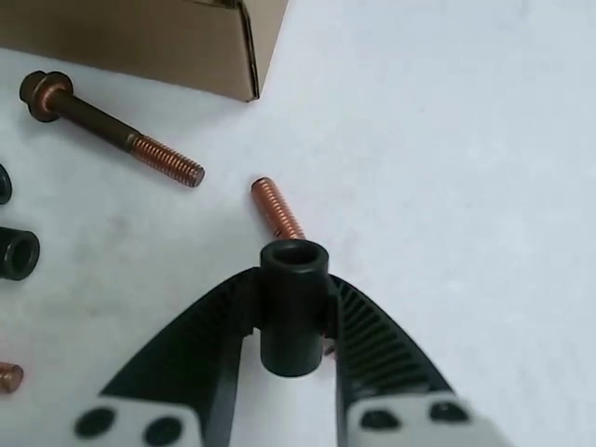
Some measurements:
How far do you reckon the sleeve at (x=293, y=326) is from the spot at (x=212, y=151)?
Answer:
8.2 cm.
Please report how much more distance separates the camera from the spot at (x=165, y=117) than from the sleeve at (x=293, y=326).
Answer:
5.0 cm.
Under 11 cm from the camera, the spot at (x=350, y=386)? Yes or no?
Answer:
Yes.
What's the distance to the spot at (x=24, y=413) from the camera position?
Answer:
14.4 cm.
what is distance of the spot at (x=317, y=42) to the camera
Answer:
18.1 cm.
